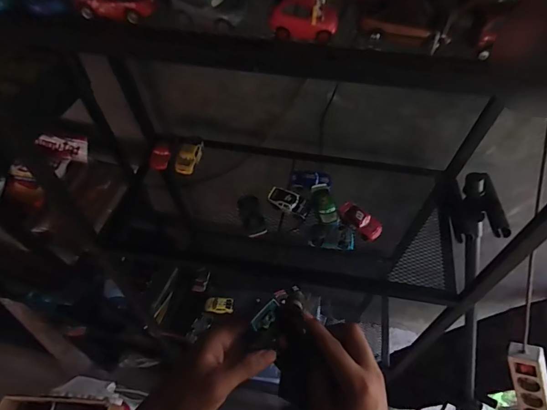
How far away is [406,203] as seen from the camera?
2.541ft

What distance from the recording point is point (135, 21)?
10.77 inches

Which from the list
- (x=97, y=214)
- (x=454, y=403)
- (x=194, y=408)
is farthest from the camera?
(x=454, y=403)

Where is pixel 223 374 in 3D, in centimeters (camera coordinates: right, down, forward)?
(-4.5, 15.4, 32.2)

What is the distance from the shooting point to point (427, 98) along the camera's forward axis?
52.7 centimetres

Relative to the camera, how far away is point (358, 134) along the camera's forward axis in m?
0.621

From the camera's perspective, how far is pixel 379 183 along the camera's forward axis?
0.738 meters

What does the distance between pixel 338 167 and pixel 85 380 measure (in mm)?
834

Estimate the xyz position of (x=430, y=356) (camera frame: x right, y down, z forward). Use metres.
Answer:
(0.506, 0.486, 1.106)

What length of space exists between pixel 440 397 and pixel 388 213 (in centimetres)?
69.2

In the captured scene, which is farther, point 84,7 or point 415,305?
point 415,305

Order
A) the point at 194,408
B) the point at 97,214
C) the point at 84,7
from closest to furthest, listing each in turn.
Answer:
the point at 84,7
the point at 194,408
the point at 97,214

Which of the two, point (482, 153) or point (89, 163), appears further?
point (89, 163)

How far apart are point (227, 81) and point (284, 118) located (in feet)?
0.373

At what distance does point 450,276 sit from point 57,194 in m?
0.720

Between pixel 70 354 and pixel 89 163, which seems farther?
pixel 70 354

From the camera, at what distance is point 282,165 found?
0.751 m

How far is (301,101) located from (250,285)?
1.902 feet

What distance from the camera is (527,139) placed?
0.542 metres

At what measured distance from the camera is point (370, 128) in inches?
23.71

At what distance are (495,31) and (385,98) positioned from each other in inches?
12.25

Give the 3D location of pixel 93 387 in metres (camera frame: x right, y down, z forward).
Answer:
(-0.454, 0.464, 0.914)

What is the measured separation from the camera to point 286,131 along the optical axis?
636 mm
